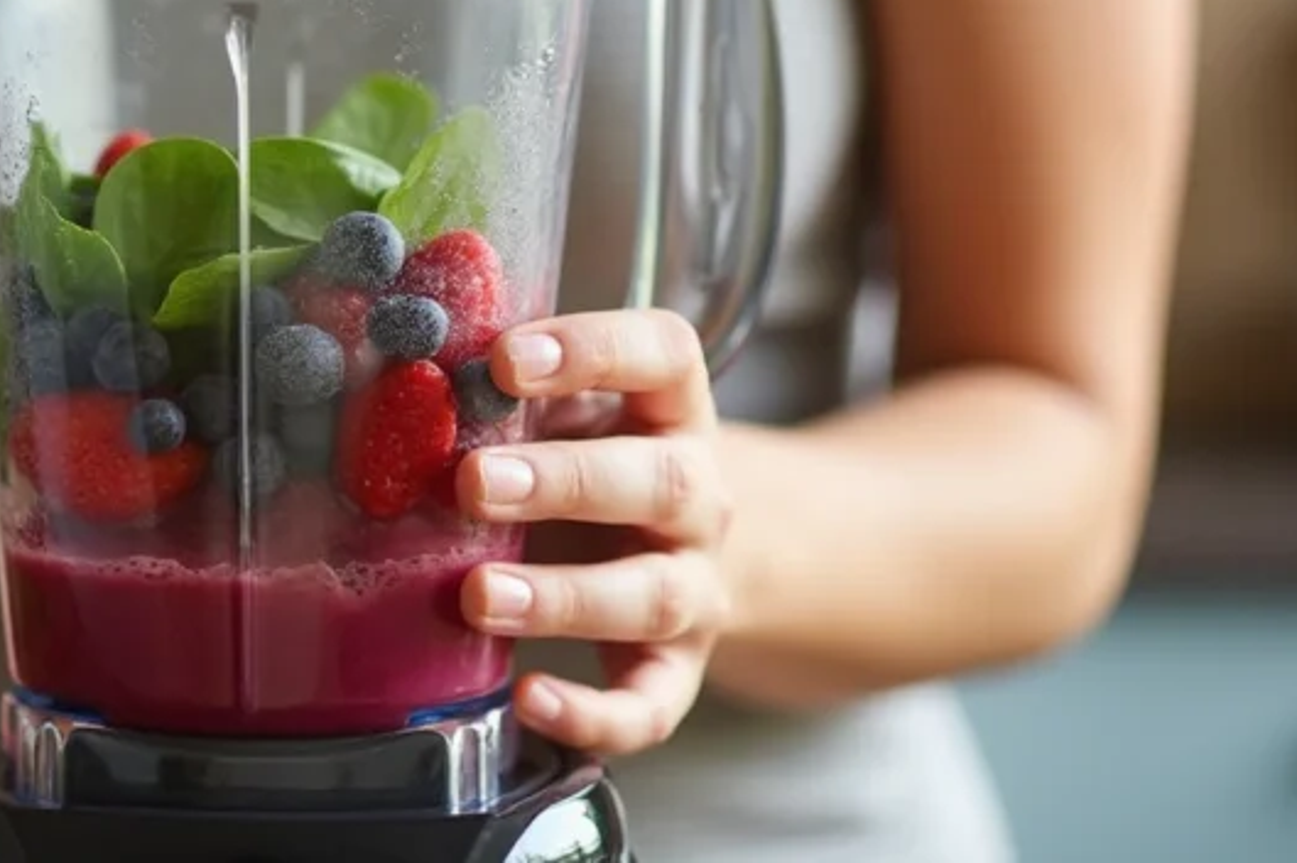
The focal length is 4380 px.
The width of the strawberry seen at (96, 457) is 2.6 centimeters.
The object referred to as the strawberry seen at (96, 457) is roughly 3.9 centimeters long.
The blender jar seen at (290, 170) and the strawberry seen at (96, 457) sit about 7.5 centimeters from each other.
